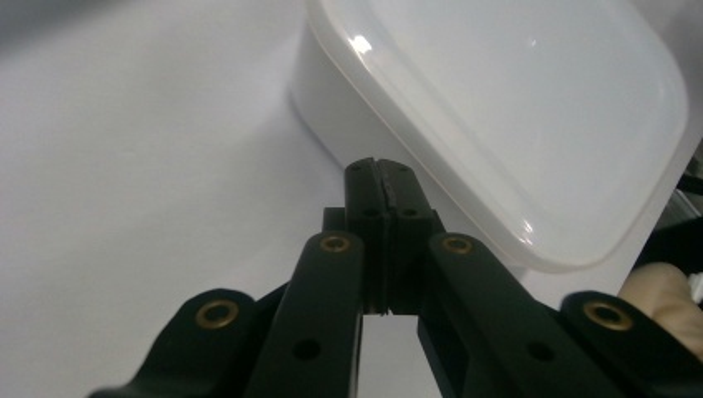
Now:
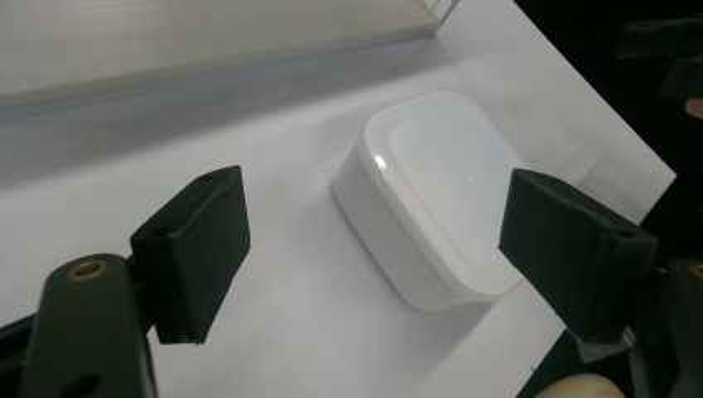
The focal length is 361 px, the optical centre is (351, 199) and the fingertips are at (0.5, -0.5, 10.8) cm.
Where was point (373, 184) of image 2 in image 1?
[345, 81]
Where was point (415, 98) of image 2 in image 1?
out of view
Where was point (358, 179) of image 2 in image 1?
[324, 76]
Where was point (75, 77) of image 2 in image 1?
out of view
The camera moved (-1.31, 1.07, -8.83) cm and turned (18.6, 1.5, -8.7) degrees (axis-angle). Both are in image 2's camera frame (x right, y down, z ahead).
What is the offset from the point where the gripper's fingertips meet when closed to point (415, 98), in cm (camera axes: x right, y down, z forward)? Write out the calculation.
In image 1: out of view, so can't triangulate
Estimated depth ≈ 22.8 cm
Right of the camera = (x - centre x) * depth / focal length = (415 - 351) * 22.8 / 361 = 4.0 cm
Down from the camera = (y - centre y) * depth / focal length = (98 - 199) * 22.8 / 361 = -6.4 cm
From the fingertips = (right, down, depth) - fingertips = (4.0, -6.4, 22.8) - (0.5, -0.5, 10.8) = (3.5, -5.9, 12.0) cm
Would the fingertips close on that exact spot? no
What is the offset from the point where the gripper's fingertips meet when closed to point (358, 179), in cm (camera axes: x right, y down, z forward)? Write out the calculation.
In image 1: (324, 76)
Lens distortion: small
With the camera's turn undone = (324, 76) rotated by (-18.6, -1.5, 8.7) degrees = (325, 194)
Parallax in x = 325 - 358 = -33 px
Pixels from centre = 325 - 351 = -26 px
Depth = (focal length * move right - pixels from centre * move ahead) / parallax = (361 * (-1.31) - (-26) * (-8.83)) / (-33) = (-472.91 - 229.58) / (-33) = -702.49 / (-33) = 21.3 cm
Right of the camera = (x - centre x) * depth / focal length = (358 - 351) * 21.3 / 361 = 0.4 cm
Down from the camera = (y - centre y) * depth / focal length = (179 - 199) * 21.3 / 361 = -1.2 cm
From the fingertips = (right, down, depth) - fingertips = (0.4, -1.2, 21.3) - (0.5, -0.5, 10.8) = (-0.1, -0.7, 10.5) cm
Would the fingertips close on that exact spot? no
